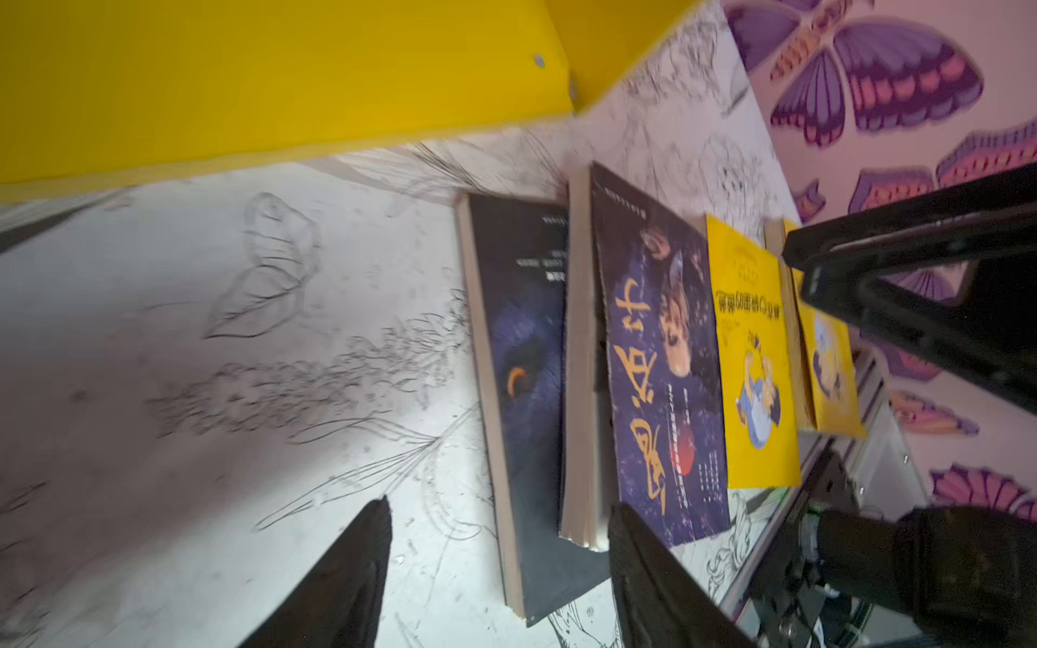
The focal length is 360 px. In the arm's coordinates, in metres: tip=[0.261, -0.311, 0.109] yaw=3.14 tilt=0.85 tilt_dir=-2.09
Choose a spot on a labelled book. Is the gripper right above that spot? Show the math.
Labelled book: pixel (513, 233)
Going straight down, the gripper lands at: (394, 475)
Gap right in the image ≈ 0.058 m
Gap up in the image ≈ 0.126 m
Image right, in the arm's axes = (cos(yaw), sin(yaw)) = (cos(3.14), sin(3.14)) = (-1.000, 0.002)
Image up, in the arm's axes = (-sin(yaw), cos(yaw)) = (-0.002, -1.000)
Move = gap right × image right + gap up × image up = 0.058 × (-1.000, 0.002) + 0.126 × (-0.002, -1.000) = (-0.058, -0.126) m
Goal = tip + move = (0.261, -0.311) + (-0.058, -0.126) = (0.203, -0.437) m
Length of the move = √((-0.058)² + (-0.126)²) = 0.139 m
Lined up (within 0.02 m)? 0.139 ≥ 0.02, so no
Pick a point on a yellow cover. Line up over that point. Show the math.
Yellow cover: pixel (743, 266)
Going straight down, the gripper lands at: (394, 475)
Gap right in the image ≈ 0.312 m
Gap up in the image ≈ 0.151 m
Image right, in the arm's axes = (cos(yaw), sin(yaw)) = (cos(3.14), sin(3.14)) = (-1.000, 0.002)
Image up, in the arm's axes = (-sin(yaw), cos(yaw)) = (-0.002, -1.000)
Move = gap right × image right + gap up × image up = 0.312 × (-1.000, 0.002) + 0.151 × (-0.002, -1.000) = (-0.312, -0.150) m
Goal = tip + move = (0.261, -0.311) + (-0.312, -0.150) = (-0.051, -0.461) m
Length of the move = √((-0.312)² + (-0.150)²) = 0.346 m
Lined up before moving (within 0.02 m)? 0.346 ≥ 0.02, so no
